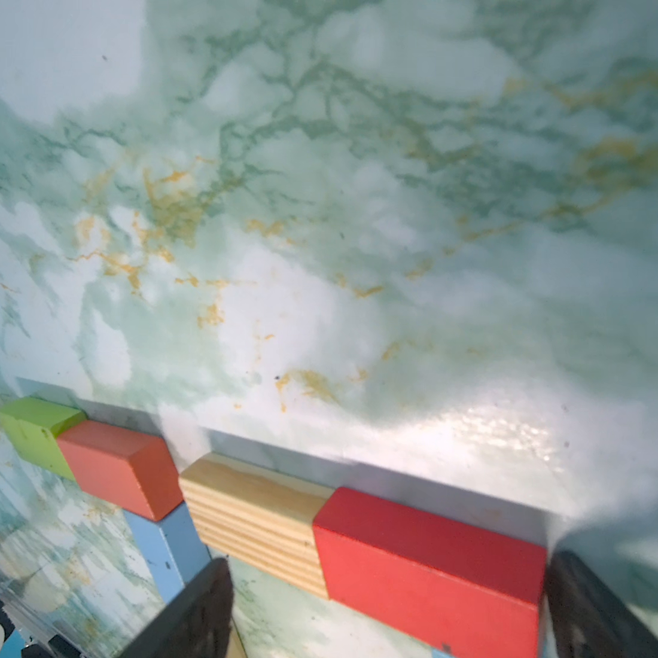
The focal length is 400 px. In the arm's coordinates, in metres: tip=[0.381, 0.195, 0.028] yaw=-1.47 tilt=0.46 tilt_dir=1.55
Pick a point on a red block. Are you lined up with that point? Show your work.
Red block: at (425, 577)
Where the gripper would land: (393, 561)
Gap right in the image ≈ 0.009 m
Gap up in the image ≈ 0.000 m
Image right, in the arm's axes = (cos(yaw), sin(yaw)) = (cos(-1.47), sin(-1.47)) = (0.101, -0.995)
Image up, in the arm's axes = (-sin(yaw), cos(yaw)) = (0.995, 0.101)
Move = gap right × image right + gap up × image up = 0.009 × (0.101, -0.995) + 0.000 × (0.995, 0.101) = (0.001, -0.009) m
Goal = tip + move = (0.381, 0.195) + (0.001, -0.009) = (0.382, 0.186) m
Distance to move = √(0.001² + (-0.009)²) = 0.009 m
Lined up (within 0.02 m)? 0.009 < 0.02, so yes
